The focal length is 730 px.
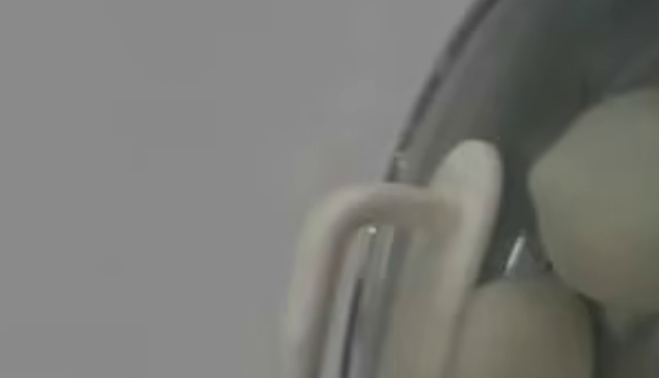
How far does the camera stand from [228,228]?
1.849 feet

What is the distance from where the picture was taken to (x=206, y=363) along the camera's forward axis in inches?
22.27

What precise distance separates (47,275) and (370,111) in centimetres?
28.2

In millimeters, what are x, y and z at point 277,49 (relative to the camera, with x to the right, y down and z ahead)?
(-42, -106, 566)

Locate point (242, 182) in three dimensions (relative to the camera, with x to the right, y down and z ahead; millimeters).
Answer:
(-69, -5, 564)

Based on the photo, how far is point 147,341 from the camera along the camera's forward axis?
55.4 centimetres

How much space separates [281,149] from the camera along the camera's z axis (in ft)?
1.87

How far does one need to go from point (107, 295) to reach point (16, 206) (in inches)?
3.82

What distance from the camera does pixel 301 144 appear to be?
1.881ft

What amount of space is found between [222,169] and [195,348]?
0.14m

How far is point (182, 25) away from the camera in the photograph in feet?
1.79

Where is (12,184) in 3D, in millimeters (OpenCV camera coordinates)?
(-240, -4, 523)

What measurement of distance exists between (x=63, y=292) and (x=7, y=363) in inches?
2.80

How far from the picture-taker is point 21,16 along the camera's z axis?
51.8 cm

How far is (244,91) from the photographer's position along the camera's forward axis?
561mm

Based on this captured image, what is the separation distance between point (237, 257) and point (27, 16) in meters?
0.24

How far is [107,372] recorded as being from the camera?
0.55 m

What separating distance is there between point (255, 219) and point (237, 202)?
0.065 ft
